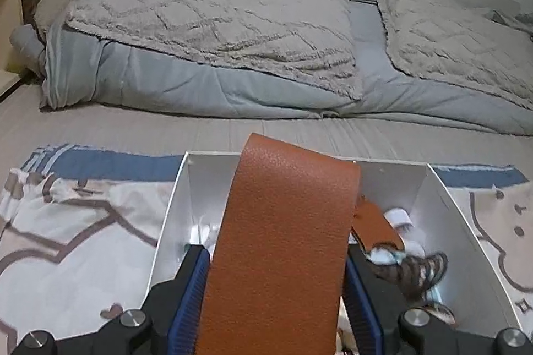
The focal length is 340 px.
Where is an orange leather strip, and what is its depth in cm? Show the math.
Location: (274, 276)
Edges: (208, 276), (341, 292)
Apparent size = √((341 − 208)² + (292 − 276)²) = 134 px
True size ≈ 4.2 cm
Depth = focal length × true size / apparent size = 340 × 4.2 / 134 = 10.7 cm
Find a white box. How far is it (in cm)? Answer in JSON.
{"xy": [451, 211], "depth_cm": 34.0}
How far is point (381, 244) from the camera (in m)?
0.33
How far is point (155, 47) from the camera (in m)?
0.64
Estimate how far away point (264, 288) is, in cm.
10.1
